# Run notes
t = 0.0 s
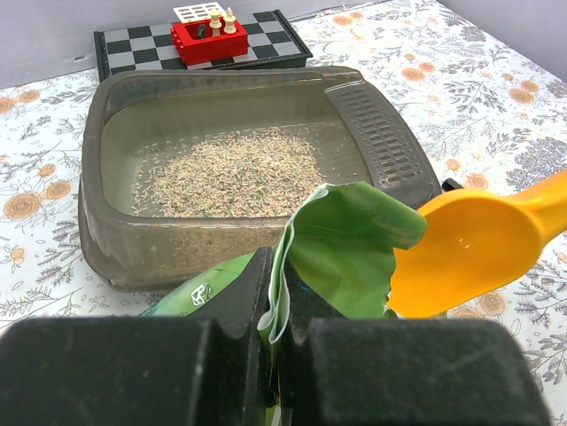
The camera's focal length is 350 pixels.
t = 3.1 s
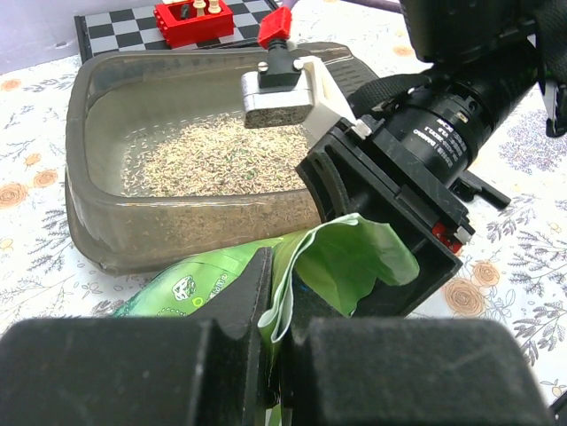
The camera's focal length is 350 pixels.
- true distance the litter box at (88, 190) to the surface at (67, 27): 0.437 metres.
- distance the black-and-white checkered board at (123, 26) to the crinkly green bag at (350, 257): 0.542 metres.
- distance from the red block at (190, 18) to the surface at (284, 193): 0.373 metres.
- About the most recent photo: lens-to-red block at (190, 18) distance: 0.506 metres.
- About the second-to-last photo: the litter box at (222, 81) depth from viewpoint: 0.424 metres.
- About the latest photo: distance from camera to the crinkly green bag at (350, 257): 0.158 metres.
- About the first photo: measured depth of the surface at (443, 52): 0.643 metres.
